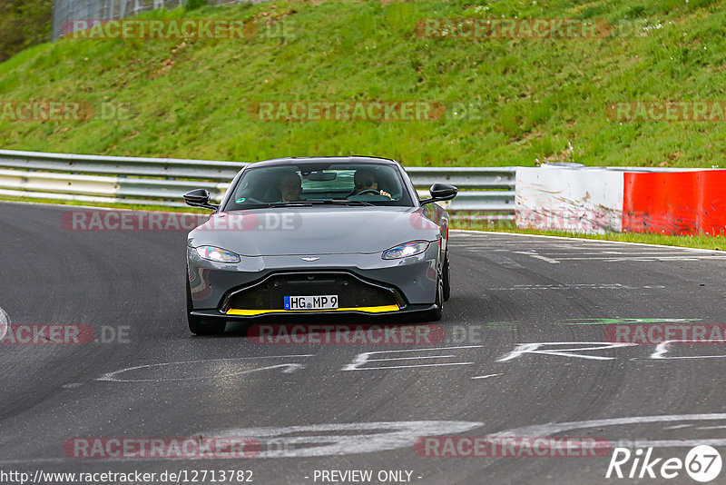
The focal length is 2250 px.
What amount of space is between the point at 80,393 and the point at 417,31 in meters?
60.8

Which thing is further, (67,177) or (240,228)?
(67,177)

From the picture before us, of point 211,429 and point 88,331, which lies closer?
point 211,429

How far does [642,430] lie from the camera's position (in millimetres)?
10609

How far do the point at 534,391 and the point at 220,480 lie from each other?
3529 millimetres

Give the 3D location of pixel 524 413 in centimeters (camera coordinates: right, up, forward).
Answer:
(82, -87, 1142)

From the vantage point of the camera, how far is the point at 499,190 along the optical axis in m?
45.8

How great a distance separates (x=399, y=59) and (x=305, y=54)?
20.3ft

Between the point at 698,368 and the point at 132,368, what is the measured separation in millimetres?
3735

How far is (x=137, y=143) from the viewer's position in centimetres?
7087

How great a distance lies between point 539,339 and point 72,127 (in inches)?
2469

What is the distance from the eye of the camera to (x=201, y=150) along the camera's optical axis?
67125mm

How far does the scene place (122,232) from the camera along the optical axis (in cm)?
3722

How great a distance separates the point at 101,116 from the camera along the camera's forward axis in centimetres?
7831

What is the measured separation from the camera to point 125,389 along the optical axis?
13391mm

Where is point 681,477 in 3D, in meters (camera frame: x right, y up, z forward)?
(1.30, -0.96, 9.16)

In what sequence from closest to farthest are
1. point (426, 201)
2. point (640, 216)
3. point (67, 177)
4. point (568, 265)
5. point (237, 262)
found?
point (237, 262)
point (426, 201)
point (568, 265)
point (640, 216)
point (67, 177)

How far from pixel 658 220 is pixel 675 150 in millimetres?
16938

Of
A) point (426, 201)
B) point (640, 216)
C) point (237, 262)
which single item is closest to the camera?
point (237, 262)

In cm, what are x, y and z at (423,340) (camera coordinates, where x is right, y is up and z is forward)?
(43, -70, 1616)

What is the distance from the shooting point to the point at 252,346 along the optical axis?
1619 centimetres

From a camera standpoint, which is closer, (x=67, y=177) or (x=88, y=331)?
(x=88, y=331)

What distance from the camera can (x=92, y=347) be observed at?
1661 centimetres
